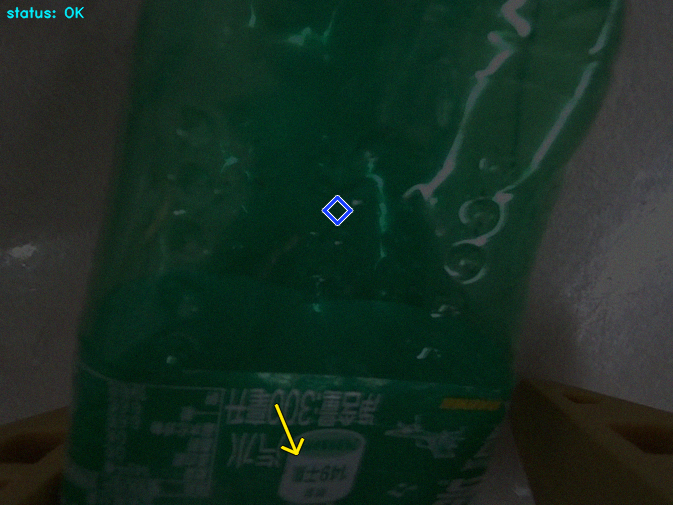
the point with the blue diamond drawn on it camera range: 6.9 centimetres.
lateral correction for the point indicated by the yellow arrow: Left 0.6 centimetres.
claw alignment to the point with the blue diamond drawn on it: Right 0.0 centimetres, up 4.7 centimetres.
